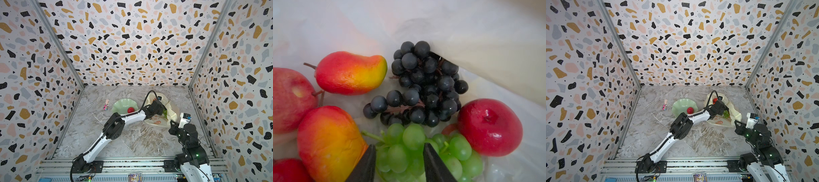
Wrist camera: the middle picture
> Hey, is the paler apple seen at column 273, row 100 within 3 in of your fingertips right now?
no
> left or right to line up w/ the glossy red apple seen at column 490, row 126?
right
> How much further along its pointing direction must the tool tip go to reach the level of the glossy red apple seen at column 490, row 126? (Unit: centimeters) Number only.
2.0
